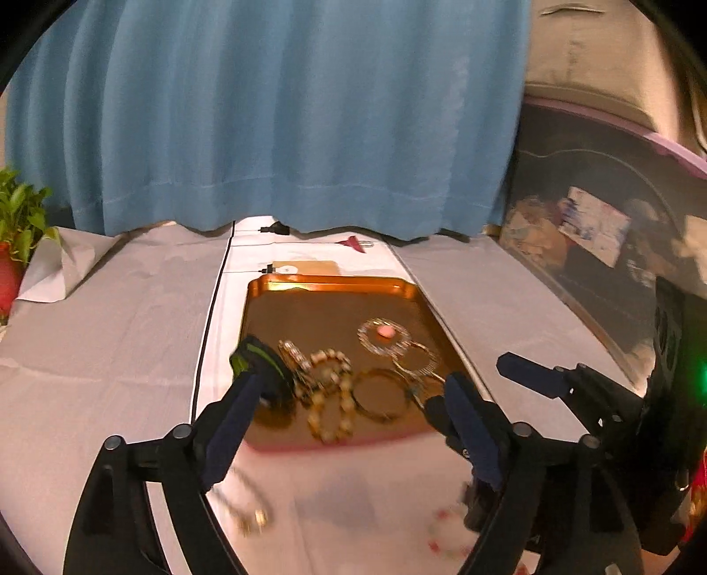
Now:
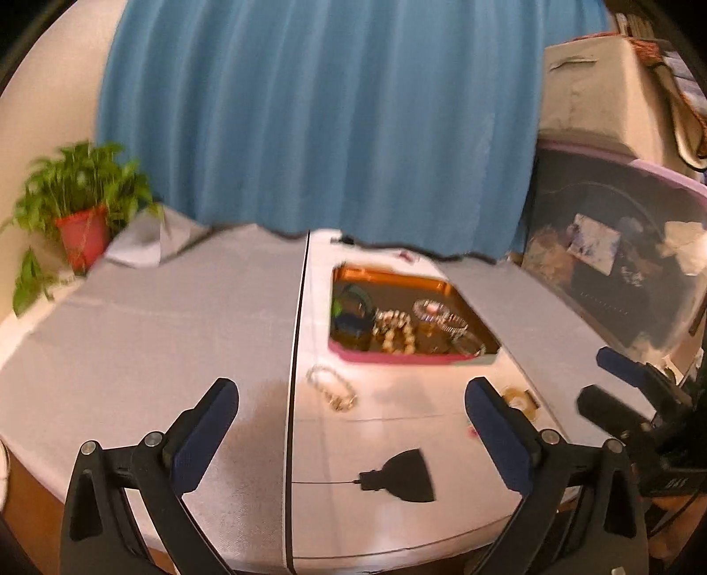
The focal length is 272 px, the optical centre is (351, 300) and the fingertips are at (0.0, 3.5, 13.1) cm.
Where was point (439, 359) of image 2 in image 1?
[389, 434]
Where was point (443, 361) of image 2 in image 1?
[394, 437]
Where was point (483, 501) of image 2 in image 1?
out of view
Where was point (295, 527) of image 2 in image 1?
out of view
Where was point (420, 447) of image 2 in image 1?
out of view
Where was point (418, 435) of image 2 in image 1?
[356, 562]
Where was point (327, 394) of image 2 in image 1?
[232, 510]
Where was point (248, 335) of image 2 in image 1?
[138, 413]
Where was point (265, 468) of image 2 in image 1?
out of view
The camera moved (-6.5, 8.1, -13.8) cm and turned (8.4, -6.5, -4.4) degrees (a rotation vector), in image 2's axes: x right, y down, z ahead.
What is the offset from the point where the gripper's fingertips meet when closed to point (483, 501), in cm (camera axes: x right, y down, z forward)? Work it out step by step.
Same point in image 1: out of view, so can't triangulate
Depth by eye ~ 17.1 cm
Right of the camera ~ 11.7 cm
Down from the camera ~ 17.9 cm
Offset = (right, down, depth) - fingertips = (11.7, 17.9, 17.1) - (0.0, 3.5, 13.1) = (11.7, 14.4, 4.0) cm
If I closed now, would that point be between the fingertips? no
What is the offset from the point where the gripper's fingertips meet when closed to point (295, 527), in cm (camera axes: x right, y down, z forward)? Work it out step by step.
Same point in image 1: out of view, so can't triangulate
Depth by eye ~ 14.7 cm
Right of the camera ~ -4.2 cm
Down from the camera ~ 16.9 cm
Offset = (right, down, depth) - fingertips = (-4.2, 16.9, 14.7) - (0.0, 3.5, 13.1) = (-4.2, 13.4, 1.6) cm
If I closed now, would that point be between the fingertips? no
